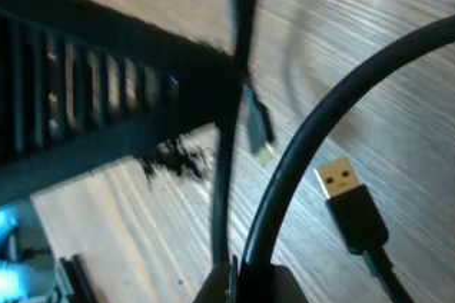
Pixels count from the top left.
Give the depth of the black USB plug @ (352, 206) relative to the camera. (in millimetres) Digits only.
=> 120
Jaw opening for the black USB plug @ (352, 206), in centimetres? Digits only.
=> 1.1
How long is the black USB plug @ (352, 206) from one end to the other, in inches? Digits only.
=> 1.0
